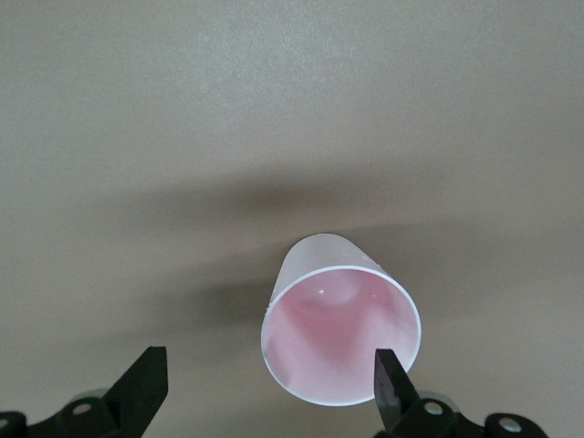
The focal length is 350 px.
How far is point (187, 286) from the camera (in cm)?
24.1
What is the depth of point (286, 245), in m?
0.236
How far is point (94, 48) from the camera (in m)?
0.200
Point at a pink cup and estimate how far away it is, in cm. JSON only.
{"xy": [338, 307], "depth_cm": 23.6}
